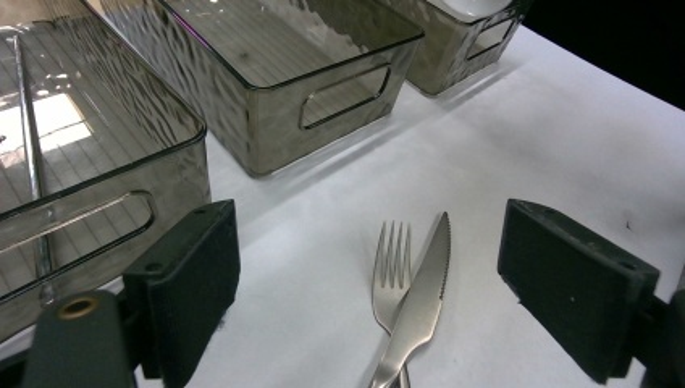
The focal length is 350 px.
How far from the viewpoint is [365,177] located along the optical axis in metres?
0.266

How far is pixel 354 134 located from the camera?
0.291 m

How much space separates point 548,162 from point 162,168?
318mm

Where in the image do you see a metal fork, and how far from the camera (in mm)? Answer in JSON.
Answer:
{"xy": [391, 270], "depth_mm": 221}

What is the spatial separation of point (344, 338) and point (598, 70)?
0.501 m

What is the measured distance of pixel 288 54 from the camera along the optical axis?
1.114 ft

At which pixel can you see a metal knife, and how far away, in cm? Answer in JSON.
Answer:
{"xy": [420, 304], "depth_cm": 20.5}

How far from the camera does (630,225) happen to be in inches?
11.45

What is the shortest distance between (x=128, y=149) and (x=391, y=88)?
199mm

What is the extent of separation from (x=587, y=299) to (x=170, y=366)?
8.3cm

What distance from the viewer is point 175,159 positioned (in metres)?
0.155

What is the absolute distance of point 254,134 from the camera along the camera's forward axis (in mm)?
211

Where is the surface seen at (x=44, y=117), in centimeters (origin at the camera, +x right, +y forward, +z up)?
(-20.3, 23.7, 5.3)

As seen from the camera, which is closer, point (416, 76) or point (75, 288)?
point (75, 288)

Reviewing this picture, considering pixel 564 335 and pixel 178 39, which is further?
pixel 178 39

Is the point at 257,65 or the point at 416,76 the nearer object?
the point at 257,65

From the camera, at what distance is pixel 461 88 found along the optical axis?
36.8cm

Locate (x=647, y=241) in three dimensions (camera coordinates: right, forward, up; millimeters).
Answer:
(248, 283, -38)

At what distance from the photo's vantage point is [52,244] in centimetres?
18.7
